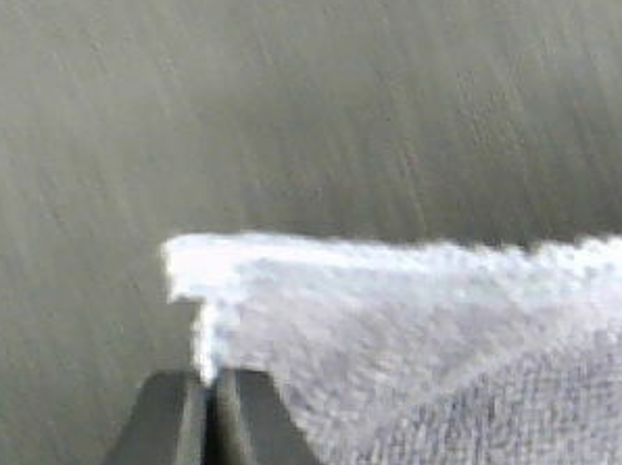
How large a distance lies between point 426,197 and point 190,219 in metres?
0.05

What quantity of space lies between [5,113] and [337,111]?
0.08m

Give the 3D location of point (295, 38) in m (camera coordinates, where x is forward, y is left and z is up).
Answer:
(0.254, 0.004, 0.048)

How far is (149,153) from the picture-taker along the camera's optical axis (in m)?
0.24

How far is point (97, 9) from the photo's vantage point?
25.7cm

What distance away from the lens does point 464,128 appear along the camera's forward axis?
24.4 centimetres

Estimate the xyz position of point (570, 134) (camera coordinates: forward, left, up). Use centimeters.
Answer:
(24.2, -5.9, 2.3)

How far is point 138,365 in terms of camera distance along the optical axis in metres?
0.22

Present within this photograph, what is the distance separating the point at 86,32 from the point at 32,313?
0.07 m

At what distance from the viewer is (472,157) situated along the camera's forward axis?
0.790ft

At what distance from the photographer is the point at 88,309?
229mm

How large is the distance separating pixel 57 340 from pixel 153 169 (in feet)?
0.15

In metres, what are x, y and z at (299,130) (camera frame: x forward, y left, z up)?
(0.245, 0.003, 0.024)

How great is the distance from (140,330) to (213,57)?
0.235 ft

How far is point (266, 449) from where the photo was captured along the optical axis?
9.7 centimetres

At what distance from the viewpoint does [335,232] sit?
0.23 metres

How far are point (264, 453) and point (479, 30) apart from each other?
179mm

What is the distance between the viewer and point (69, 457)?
21.6 cm
